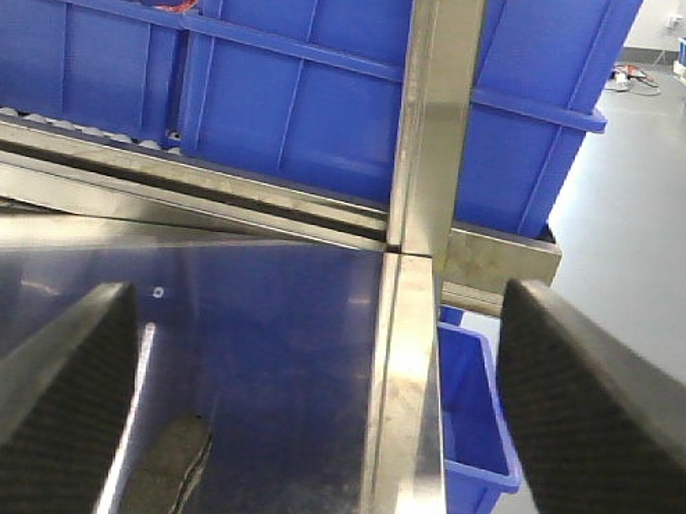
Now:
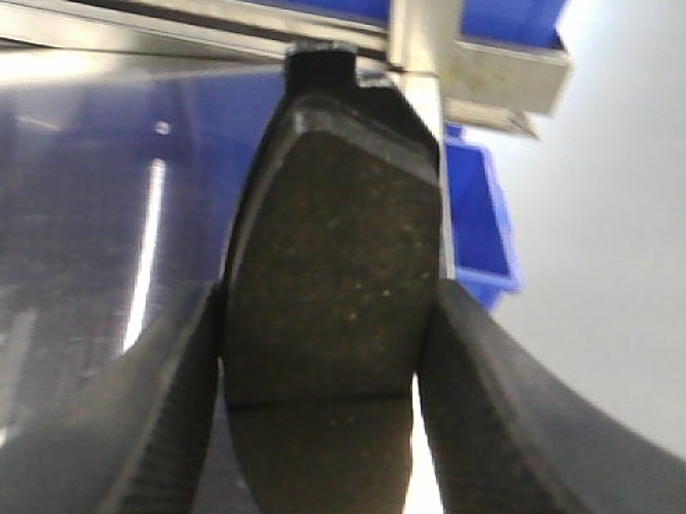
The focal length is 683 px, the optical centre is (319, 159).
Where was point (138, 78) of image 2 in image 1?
[145, 245]
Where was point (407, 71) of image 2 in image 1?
[404, 252]
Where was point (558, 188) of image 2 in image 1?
hidden
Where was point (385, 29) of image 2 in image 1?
[385, 212]
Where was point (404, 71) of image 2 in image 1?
[401, 252]
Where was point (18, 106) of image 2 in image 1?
[26, 267]
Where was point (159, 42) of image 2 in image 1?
[170, 213]
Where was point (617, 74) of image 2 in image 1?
[614, 273]
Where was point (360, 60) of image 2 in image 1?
[360, 239]
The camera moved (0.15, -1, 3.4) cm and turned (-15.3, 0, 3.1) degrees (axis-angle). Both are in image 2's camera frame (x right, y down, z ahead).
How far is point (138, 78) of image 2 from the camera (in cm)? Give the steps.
Match in image 1: (145, 245)
Lens distortion: small
Corrected for the turn = (145, 245) rotated by (15.3, 0, -3.1) degrees = (145, 71)
Parallax in x = 145 − 138 = 7 px, too small to triangulate
Estimated depth ≈ 65.7 cm
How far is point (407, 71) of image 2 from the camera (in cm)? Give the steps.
Match in image 1: (404, 252)
Lens distortion: small
Corrected for the turn = (404, 252) rotated by (15.3, 0, -3.1) degrees = (404, 64)
Parallax in y = 64 − 71 = -7 px, too small to triangulate
Estimated depth ≈ 68.2 cm
